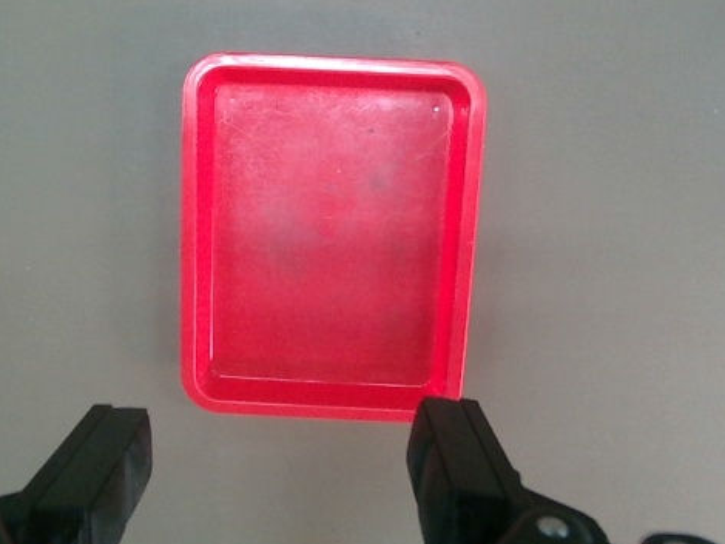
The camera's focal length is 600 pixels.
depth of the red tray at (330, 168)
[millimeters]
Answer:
Depth: 559 millimeters.
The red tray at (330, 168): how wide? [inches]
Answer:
About 10.4 inches.
